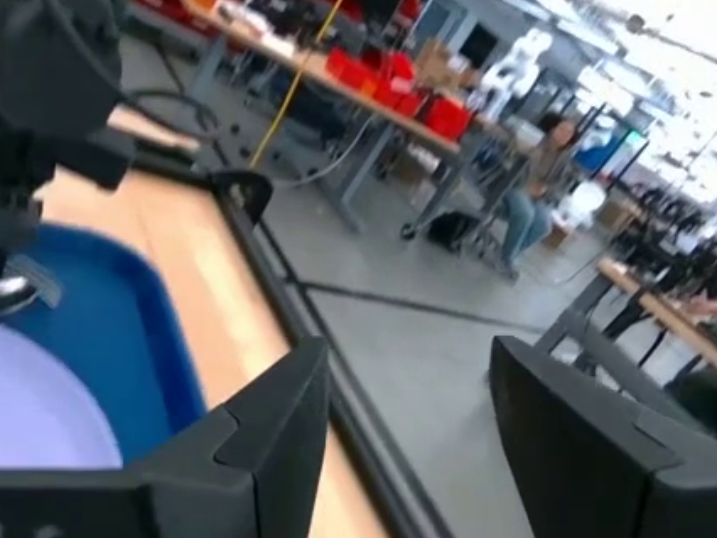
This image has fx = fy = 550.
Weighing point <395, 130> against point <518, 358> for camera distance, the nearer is point <518, 358>.
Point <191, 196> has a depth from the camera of 0.68 m.
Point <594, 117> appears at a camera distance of 4.94 m.
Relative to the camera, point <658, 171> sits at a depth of 4.75 m.
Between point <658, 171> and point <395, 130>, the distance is 2.73 m.
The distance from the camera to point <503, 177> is 3.86 m.
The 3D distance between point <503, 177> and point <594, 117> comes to 1.72 m.
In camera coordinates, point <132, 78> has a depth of 3.26 m.
